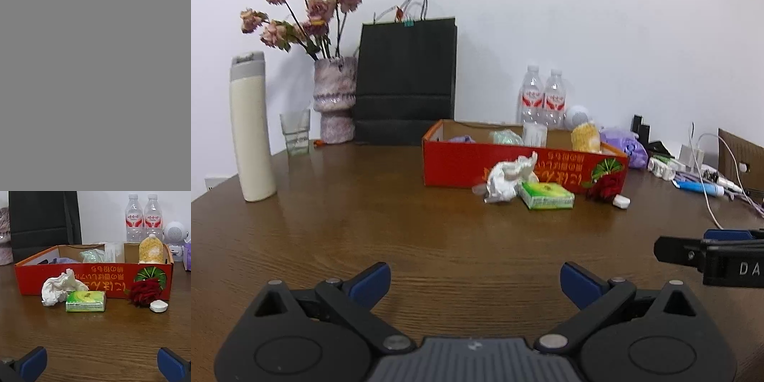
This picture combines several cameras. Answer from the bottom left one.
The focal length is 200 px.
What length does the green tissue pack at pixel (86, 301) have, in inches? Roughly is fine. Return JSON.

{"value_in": 3}

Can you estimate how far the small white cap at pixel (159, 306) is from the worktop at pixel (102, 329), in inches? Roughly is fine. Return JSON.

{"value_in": 4}

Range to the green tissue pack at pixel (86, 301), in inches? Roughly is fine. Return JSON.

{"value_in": 13}

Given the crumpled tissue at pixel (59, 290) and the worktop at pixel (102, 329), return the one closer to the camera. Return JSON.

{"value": "worktop"}

